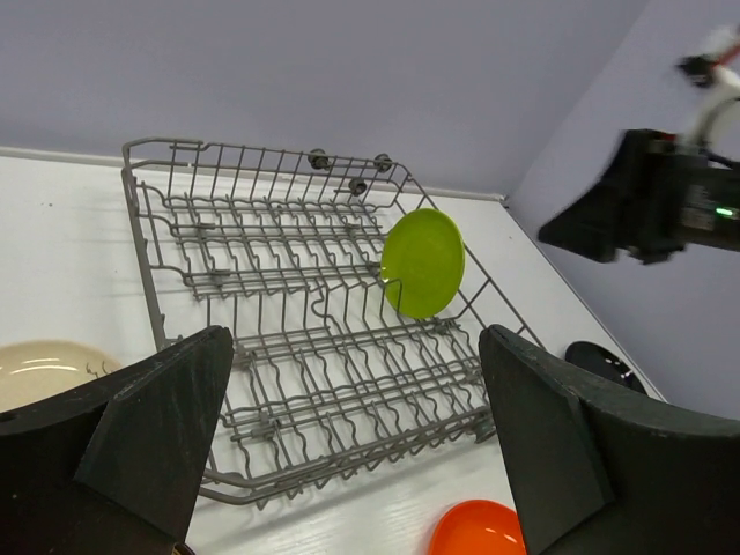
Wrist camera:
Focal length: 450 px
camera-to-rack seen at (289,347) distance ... 52.2 cm
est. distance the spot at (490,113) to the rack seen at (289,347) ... 60.3 cm
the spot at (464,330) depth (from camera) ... 66.4 cm
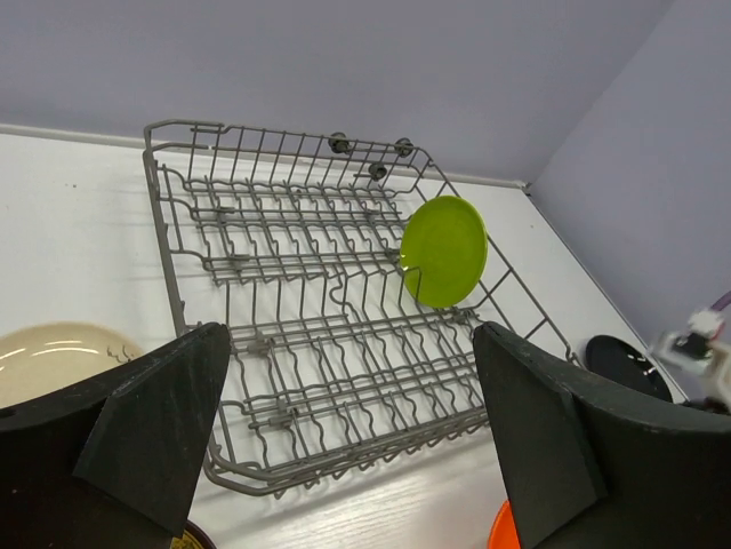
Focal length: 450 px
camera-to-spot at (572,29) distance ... 73.8 cm
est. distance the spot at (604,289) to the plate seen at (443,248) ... 47.6 cm
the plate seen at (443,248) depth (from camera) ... 59.4 cm
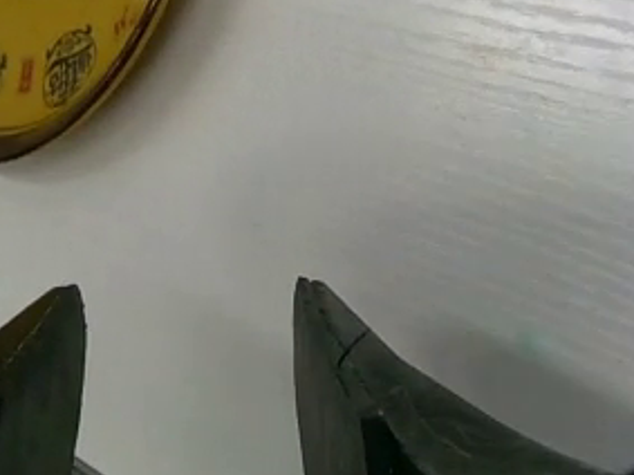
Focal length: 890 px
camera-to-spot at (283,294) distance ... 20.0 cm
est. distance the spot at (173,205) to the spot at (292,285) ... 4.0 cm
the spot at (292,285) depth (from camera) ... 19.8 cm
